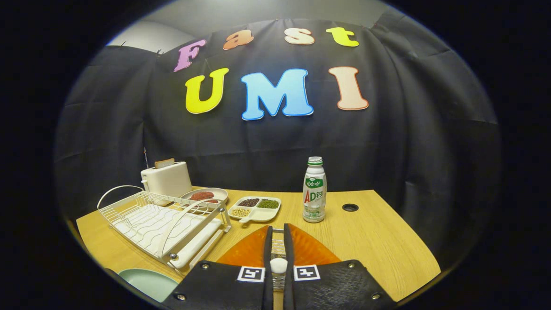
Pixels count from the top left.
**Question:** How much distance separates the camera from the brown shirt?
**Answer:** Not in this picture.

**Question:** Quick one: depth of the drink bottle?
**Answer:** Approximately 359mm.

**Question:** Where in the image do you see the white toaster, and how far from the camera (in mm)?
**Answer:** x=166, y=178, 486mm

**Question:** Measure how far point x=403, y=217 and the light wooden table at x=379, y=244 are from each other.
**Answer:** Approximately 486mm.

